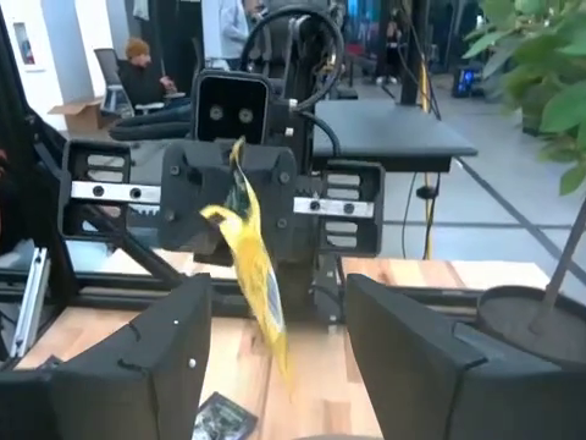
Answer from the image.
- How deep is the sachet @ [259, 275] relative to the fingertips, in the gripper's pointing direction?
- Approximately 0.9cm.
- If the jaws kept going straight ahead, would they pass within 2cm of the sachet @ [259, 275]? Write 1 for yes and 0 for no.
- 1
